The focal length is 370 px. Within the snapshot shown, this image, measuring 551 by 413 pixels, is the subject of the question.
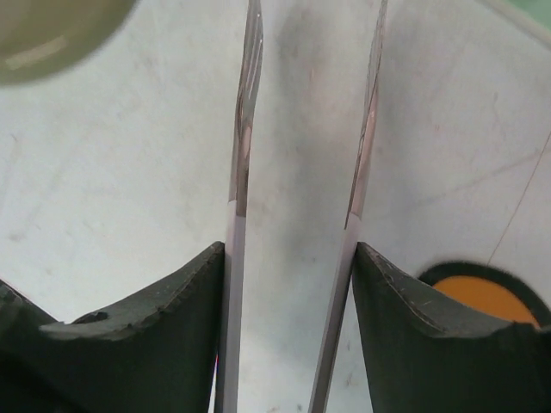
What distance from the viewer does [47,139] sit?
222 millimetres

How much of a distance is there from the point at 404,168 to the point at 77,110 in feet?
0.626

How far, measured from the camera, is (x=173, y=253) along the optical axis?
0.201 m

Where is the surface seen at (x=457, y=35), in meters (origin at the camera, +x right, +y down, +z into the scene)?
(0.103, -0.097, 0.204)

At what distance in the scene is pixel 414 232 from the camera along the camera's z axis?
0.188 meters

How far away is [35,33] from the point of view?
22.6cm

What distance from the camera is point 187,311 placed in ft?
0.315

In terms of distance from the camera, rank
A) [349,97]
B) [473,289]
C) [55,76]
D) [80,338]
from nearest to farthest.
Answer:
1. [80,338]
2. [473,289]
3. [349,97]
4. [55,76]

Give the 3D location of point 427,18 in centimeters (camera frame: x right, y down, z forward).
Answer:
(8.7, -10.8, 20.8)

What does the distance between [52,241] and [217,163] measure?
0.334 feet

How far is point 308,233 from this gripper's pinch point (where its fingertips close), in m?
0.047

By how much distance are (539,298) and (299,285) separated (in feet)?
0.388

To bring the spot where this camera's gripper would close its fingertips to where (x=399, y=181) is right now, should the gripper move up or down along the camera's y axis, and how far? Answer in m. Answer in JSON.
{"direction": "up", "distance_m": 0.032}

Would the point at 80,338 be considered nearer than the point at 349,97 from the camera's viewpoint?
Yes

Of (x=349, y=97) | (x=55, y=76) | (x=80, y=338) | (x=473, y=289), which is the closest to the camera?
(x=80, y=338)

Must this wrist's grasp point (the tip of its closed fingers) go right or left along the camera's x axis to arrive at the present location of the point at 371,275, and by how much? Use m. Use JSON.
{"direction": "right", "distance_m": 0.024}

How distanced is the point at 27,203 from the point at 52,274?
45 mm

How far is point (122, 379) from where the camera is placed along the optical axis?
6.2cm

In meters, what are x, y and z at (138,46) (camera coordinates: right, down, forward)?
(-0.083, -0.096, 0.226)

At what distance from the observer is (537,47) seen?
0.647 feet

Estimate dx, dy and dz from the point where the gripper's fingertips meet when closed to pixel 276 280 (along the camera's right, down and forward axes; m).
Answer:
(-0.005, 0.020, 0.043)

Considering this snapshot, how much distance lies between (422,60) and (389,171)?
2.66 inches

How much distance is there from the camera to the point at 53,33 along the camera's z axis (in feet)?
0.729

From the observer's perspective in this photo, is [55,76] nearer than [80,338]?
No

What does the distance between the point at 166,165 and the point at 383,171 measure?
0.392 ft

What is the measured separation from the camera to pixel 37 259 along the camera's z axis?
0.209 meters

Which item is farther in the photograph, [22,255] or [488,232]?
[22,255]
